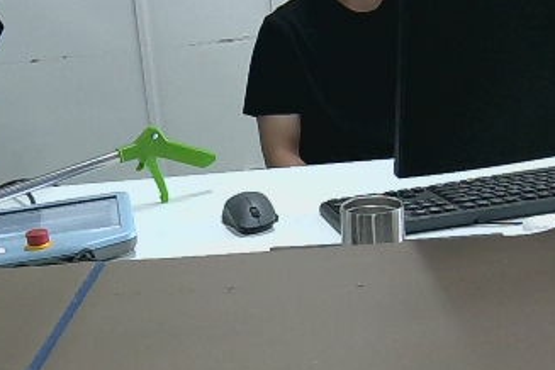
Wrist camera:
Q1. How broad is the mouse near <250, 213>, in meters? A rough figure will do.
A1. ~0.07 m

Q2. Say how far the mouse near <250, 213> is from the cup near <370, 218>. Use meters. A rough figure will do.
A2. ~0.37 m

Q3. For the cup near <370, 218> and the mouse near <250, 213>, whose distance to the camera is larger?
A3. The mouse

